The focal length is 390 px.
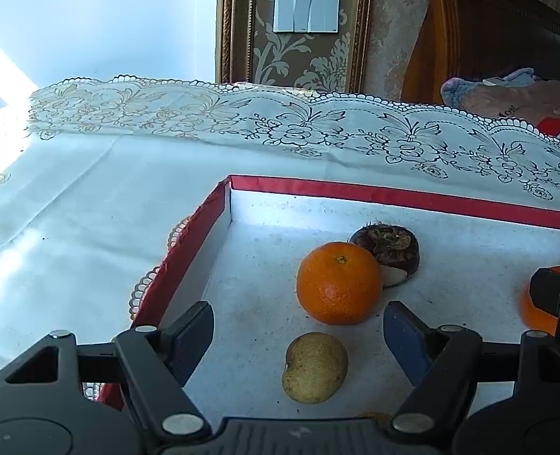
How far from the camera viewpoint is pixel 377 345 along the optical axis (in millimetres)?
185

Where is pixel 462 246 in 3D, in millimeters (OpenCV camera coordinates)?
(125, 14, 250)

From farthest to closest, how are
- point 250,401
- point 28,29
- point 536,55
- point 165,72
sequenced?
1. point 536,55
2. point 165,72
3. point 28,29
4. point 250,401

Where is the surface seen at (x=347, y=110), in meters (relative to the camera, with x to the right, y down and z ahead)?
(0.084, -0.146, 0.474)

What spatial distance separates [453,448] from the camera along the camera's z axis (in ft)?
0.169

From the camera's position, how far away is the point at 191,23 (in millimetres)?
681

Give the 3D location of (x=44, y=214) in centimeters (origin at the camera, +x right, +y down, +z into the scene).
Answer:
(-17.7, -0.8, 25.7)

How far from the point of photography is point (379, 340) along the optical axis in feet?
0.616

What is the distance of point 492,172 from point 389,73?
2.669ft

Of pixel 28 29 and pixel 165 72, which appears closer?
pixel 28 29

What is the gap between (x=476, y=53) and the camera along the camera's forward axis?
41.27 inches

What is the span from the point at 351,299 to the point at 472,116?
41.5 cm

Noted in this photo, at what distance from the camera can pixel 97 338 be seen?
0.176 m

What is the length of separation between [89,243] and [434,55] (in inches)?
42.16

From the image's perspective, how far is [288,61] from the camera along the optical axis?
0.815 meters

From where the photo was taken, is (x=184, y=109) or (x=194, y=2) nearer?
(x=184, y=109)

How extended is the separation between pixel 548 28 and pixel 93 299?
2.101 meters

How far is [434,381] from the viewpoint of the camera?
7.4 cm

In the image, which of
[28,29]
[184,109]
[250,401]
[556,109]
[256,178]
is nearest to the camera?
[250,401]

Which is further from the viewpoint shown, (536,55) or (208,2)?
(536,55)

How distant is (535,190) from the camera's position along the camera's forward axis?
1.097 ft

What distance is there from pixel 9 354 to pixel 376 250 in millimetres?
205

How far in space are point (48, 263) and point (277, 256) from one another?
0.480 feet
